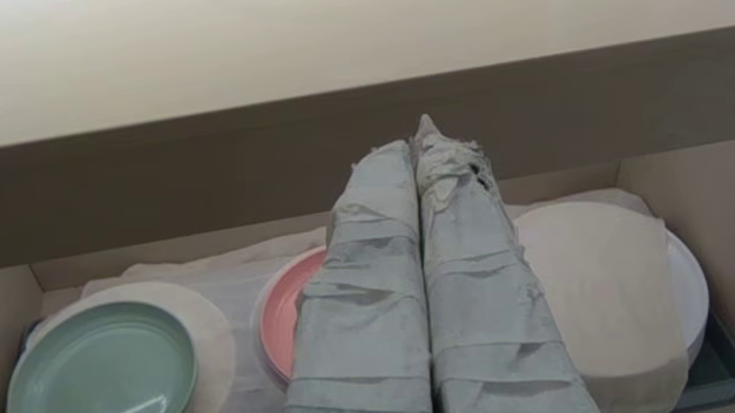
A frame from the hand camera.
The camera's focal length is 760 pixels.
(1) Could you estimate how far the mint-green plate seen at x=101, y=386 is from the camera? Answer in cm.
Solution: 75.4
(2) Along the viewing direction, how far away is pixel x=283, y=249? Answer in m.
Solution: 0.912
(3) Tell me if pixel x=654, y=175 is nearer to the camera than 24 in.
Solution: no
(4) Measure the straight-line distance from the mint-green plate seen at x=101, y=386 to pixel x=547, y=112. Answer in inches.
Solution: 21.1
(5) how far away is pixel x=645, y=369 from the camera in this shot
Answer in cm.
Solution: 74.3
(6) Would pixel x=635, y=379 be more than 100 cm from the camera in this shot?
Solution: no
